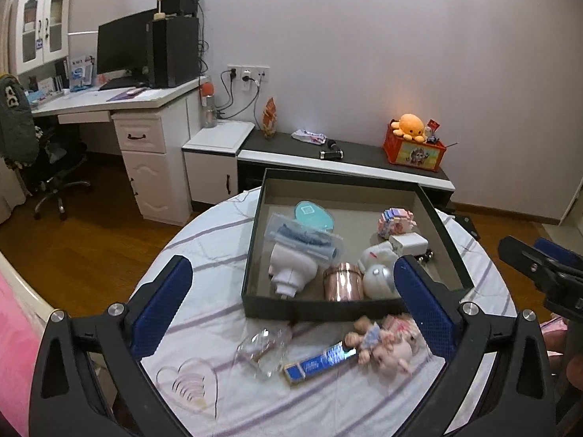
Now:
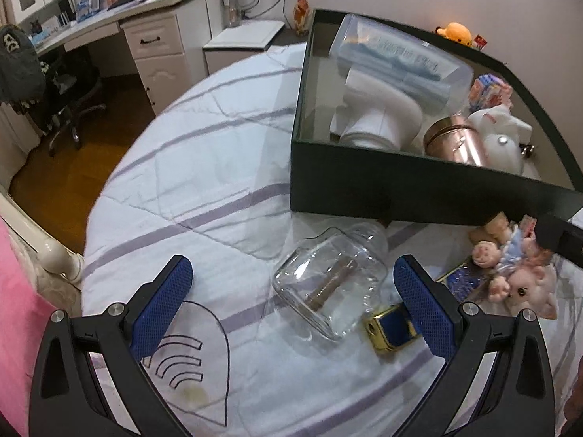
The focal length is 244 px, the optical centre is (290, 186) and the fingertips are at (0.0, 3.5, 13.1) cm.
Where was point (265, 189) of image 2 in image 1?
[232, 306]
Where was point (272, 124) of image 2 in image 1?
[236, 266]
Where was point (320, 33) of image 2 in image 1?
[271, 183]
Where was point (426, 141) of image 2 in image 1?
[323, 276]
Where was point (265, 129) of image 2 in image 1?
[232, 270]
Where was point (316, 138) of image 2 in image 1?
[260, 276]
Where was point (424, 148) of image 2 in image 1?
[322, 281]
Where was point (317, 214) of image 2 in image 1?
[259, 319]
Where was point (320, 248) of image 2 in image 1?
[257, 337]
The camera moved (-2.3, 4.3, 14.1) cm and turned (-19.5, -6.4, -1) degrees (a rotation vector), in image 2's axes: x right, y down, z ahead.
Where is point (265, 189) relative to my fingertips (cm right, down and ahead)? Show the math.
Match in image 1: (232, 306)
Lens distortion: too large to triangulate
Estimated depth ≈ 14.4 cm
Right of the camera = (x - centre x) * depth / focal length = (265 - 290) * 14.4 / 244 = -1.5 cm
Down from the camera = (y - centre y) * depth / focal length = (189 - 186) * 14.4 / 244 = 0.2 cm
From the fingertips = (right, down, depth) - fingertips = (-1.5, 0.2, 14.4) - (0.0, 3.5, 13.1) = (-1.5, -3.3, 1.3) cm
Between the fingers? no
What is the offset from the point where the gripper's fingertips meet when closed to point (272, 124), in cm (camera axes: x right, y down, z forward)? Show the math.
Match in image 1: (236, 266)
Lens distortion: too large to triangulate
Estimated depth ≈ 17.9 cm
Right of the camera ≈ -1.3 cm
Down from the camera ≈ -4.7 cm
From the fingertips = (right, down, depth) - fingertips = (-1.3, -4.7, 17.9) - (0.0, 3.5, 13.1) = (-1.3, -8.2, 4.8) cm
Between the fingers? no
